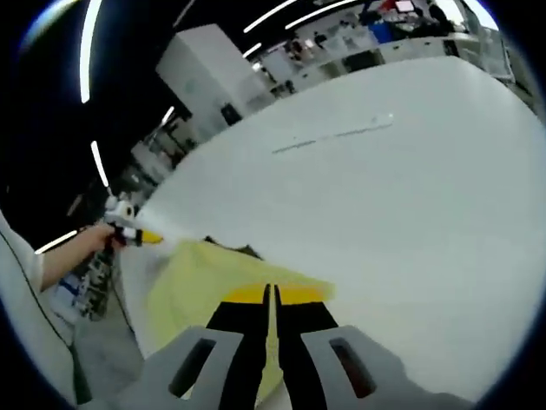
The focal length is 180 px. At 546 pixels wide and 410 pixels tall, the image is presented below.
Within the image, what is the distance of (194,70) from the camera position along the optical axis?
7.110 feet

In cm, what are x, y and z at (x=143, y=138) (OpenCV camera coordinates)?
(-373.9, -191.6, 412.2)

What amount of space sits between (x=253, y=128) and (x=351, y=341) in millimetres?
835

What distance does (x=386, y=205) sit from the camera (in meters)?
0.18

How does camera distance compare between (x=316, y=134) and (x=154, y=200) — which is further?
(x=154, y=200)

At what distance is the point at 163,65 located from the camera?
217.9 cm

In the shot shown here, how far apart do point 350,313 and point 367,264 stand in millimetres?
49

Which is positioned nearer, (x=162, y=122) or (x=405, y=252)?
(x=405, y=252)

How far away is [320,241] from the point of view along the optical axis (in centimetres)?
20.3

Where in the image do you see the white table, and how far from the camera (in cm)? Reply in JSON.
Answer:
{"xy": [413, 221], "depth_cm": 14.6}

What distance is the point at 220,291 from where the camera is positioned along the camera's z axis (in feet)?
0.73

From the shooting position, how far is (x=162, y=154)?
4.71 m

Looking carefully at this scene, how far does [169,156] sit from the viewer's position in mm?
4857

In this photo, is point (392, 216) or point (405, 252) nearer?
point (405, 252)

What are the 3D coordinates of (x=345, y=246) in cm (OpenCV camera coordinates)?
(7.6, 4.3, 18.0)

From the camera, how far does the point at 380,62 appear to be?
1.80 m

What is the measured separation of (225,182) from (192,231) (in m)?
0.17

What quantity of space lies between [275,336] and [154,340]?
27.9 cm
